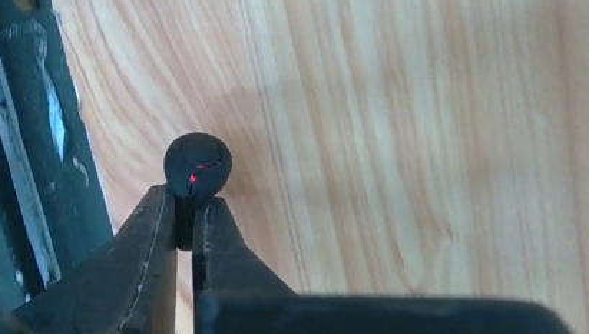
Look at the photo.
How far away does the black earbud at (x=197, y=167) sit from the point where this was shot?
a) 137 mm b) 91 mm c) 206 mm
a) 137 mm
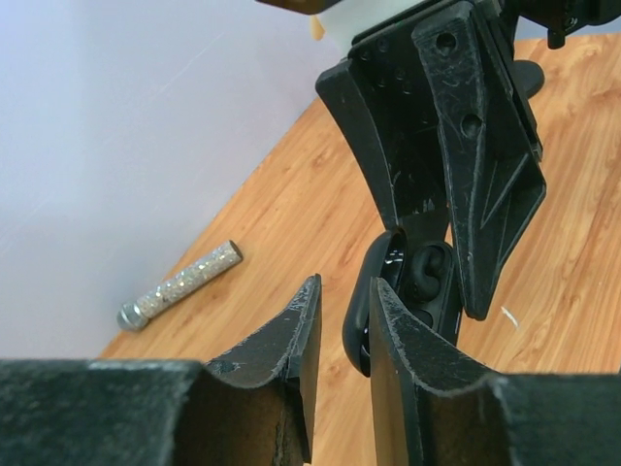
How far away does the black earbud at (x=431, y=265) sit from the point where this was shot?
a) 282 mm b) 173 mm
b) 173 mm
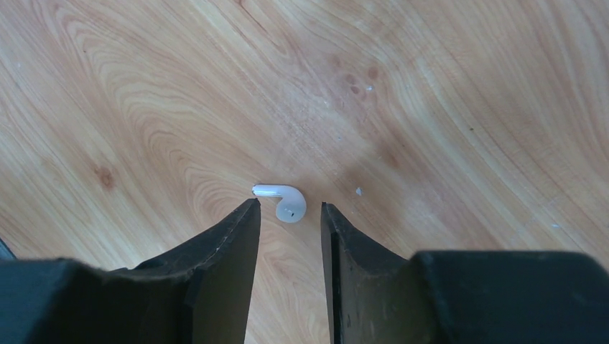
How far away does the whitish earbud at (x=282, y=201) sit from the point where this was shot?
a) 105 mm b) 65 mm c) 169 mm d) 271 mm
c) 169 mm
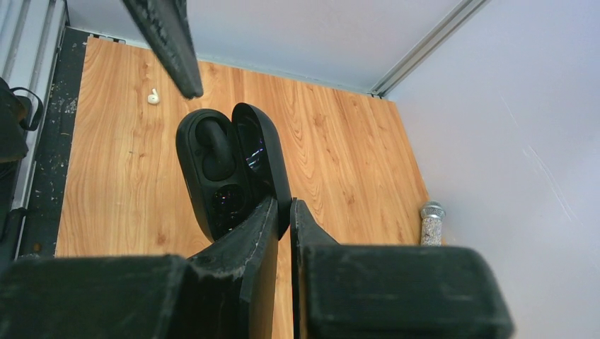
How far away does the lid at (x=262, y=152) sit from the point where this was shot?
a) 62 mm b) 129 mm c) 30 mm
b) 129 mm
